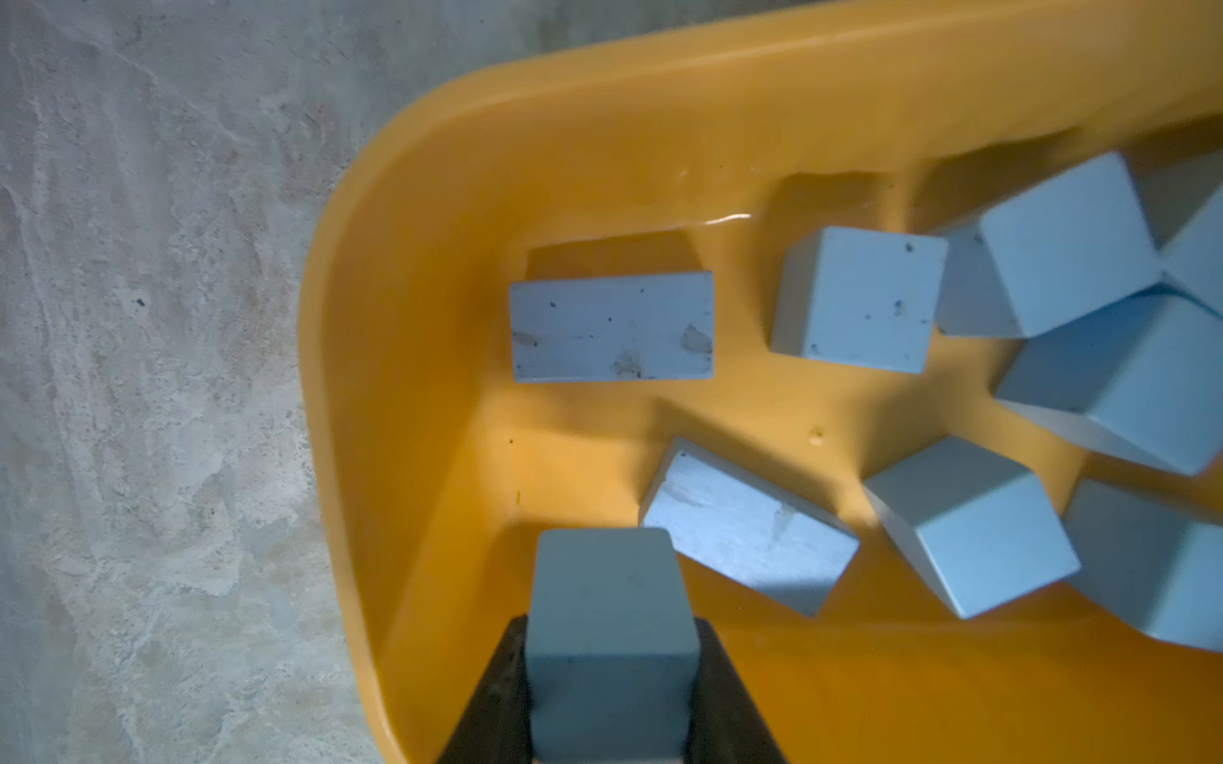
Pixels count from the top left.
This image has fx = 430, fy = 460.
(1) Tell me the actual length of the long blue brick at pixel x=626, y=327. Measure in inches. Leave out the unit.
Solution: 2.3
(2) Could you estimate how far the long blue brick at pixel x=626, y=327 is from the camera? Measure in inches. Leave out the unit.
Solution: 5.0
